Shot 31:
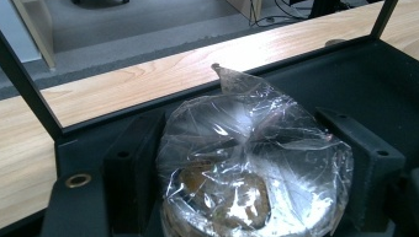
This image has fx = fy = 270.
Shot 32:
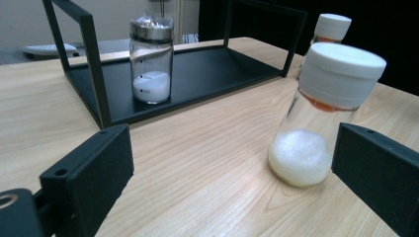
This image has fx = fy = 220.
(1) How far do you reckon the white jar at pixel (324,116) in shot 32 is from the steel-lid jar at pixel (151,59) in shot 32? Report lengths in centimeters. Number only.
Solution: 22.5
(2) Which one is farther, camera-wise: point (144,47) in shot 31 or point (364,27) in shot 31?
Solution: point (144,47) in shot 31
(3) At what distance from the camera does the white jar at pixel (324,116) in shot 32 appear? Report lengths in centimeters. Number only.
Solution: 20.4
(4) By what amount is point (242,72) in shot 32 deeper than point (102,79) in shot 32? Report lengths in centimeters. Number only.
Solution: 26.4
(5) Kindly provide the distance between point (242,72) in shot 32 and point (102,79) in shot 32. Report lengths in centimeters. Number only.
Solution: 32.9
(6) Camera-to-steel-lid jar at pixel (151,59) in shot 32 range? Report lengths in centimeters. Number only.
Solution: 29.6
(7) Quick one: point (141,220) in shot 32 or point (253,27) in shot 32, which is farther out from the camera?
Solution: point (253,27) in shot 32
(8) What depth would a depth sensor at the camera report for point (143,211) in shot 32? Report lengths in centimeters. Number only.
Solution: 18.8
